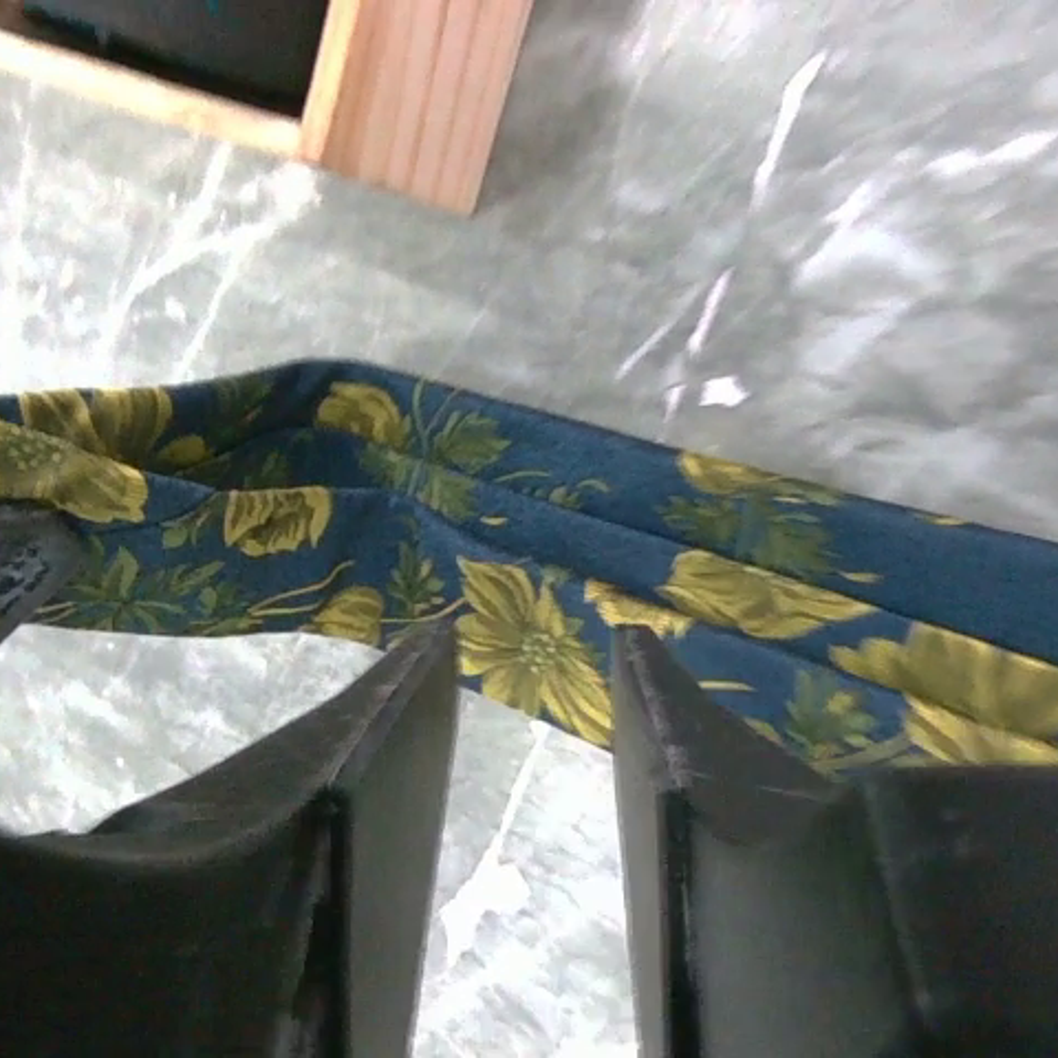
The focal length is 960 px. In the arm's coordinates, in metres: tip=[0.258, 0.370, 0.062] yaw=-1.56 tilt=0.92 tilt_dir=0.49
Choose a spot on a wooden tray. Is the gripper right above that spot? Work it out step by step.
Wooden tray: pixel (393, 126)
Spot straight below the gripper: (664, 602)
Offset right in the image ≈ -0.043 m
Offset up in the image ≈ 0.090 m
Image right, in the arm's axes = (cos(yaw), sin(yaw)) = (cos(-1.56), sin(-1.56)) = (0.011, -1.000)
Image up, in the arm's axes = (-sin(yaw), cos(yaw)) = (1.000, 0.011)
Move = offset right * image right + offset up * image up = -0.043 * (0.011, -1.000) + 0.090 * (1.000, 0.011) = (0.090, 0.044) m
New position = tip + move = (0.258, 0.370) + (0.090, 0.044) = (0.348, 0.414) m
Distance to move = sqrt(0.090^2 + 0.044^2) = 0.100 m
Lined up (within 0.02 m)? 0.100 >= 0.02, so no
